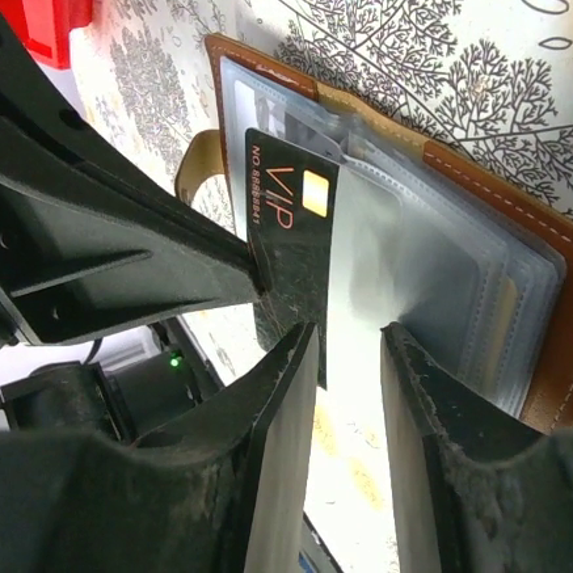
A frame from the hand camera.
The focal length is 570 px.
Input: Moving sideways at a steady speed, the beige card at (504, 303) would exit the picture slowest by heading which way, left or right?
(a) right (b) left
Output: (b)
Input: If a tracker's offset is estimated x minus true x (rightward positive), and it put the estimate on the black card at (281, 219) when the truth was the beige card at (504, 303), is the offset negative or positive?
(a) positive (b) negative
Output: (b)
Input: To get the black card at (281, 219) sharp after focusing on the beige card at (504, 303), would the focus have to move farther out?
(a) no (b) yes
Output: (b)
